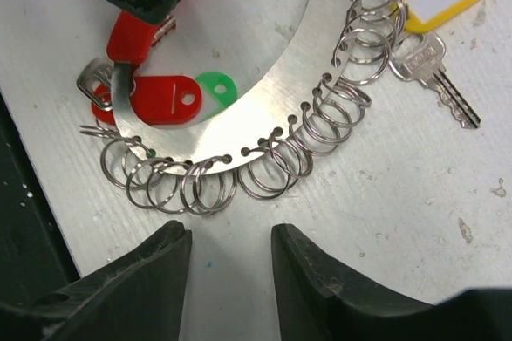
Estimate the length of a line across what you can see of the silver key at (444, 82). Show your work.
Real size ≈ 4.3 cm
Edges: (411, 49), (480, 118)
Size in the image = √((480 - 411)² + (118 - 49)²) = 98 px
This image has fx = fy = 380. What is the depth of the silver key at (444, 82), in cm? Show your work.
Depth = focal length · real size / size in the image = 380 · 4.3 / 98 = 16.7 cm
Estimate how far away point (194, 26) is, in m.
0.170
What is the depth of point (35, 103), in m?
0.168
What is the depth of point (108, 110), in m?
0.165
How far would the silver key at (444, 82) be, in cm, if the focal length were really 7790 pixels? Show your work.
Depth = focal length · real size / size in the image = 7790 · 4.3 / 98 = 341.8 cm
